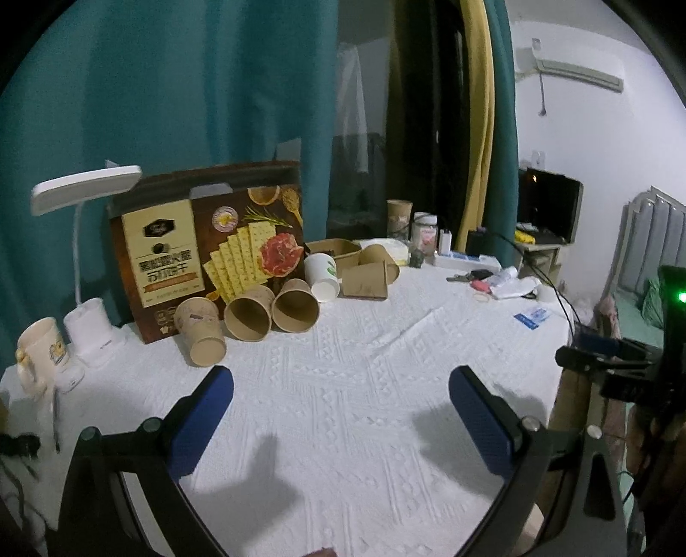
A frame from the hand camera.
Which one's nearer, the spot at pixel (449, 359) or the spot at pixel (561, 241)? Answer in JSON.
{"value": "spot at pixel (449, 359)"}
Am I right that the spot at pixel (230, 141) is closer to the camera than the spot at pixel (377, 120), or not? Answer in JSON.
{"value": true}
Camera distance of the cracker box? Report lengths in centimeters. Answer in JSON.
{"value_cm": 37.7}
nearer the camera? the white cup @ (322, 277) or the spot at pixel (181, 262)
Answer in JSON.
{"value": "spot at pixel (181, 262)"}
